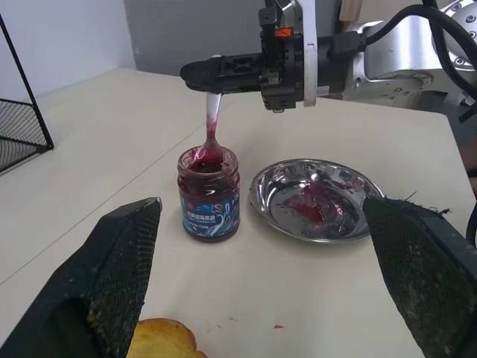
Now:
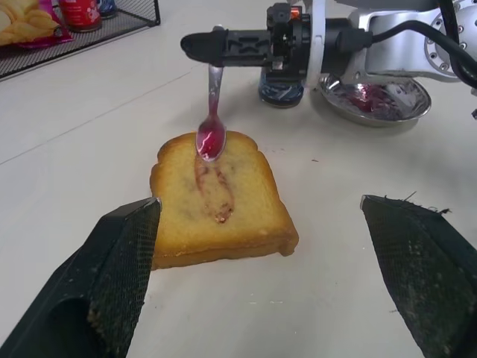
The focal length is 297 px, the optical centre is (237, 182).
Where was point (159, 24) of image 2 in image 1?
[52, 148]
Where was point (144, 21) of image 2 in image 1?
[33, 147]
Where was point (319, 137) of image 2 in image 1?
[273, 280]
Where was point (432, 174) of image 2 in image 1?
hidden
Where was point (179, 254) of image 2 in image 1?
out of view
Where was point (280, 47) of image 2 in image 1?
moved
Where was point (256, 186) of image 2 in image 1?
out of view
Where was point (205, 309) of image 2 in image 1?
out of view
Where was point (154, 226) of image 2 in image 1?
on the gripper
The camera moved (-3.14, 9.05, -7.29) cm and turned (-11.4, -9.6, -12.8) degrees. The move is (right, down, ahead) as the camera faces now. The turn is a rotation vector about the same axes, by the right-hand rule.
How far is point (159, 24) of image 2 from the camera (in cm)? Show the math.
In image 1: (52, 148)
Lens distortion: small
Without the rotation = (52, 148) rotated by (11.4, 9.6, 12.8) degrees = (125, 57)
Shift in x = 125 - 159 = -34 px
Pixels from centre = 125 - 237 = -112 px
Depth = (focal length · move right - pixels from centre · move ahead) / shift = (297 · (-3.14) - (-112) · (-7.29)) / (-34) = (-932.58 - 816.48) / (-34) = -1749.06 / (-34) = 51.4 cm
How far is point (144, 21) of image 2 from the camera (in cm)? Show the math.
In image 1: (33, 147)
Lens distortion: small
Without the rotation = (33, 147) rotated by (11.4, 9.6, 12.8) degrees = (108, 53)
Shift in x = 108 - 144 = -36 px
Pixels from centre = 108 - 237 = -129 px
Depth = (focal length · move right - pixels from centre · move ahead) / shift = (297 · (-3.14) - (-129) · (-7.29)) / (-36) = (-932.58 - 940.41) / (-36) = -1872.99 / (-36) = 52.0 cm
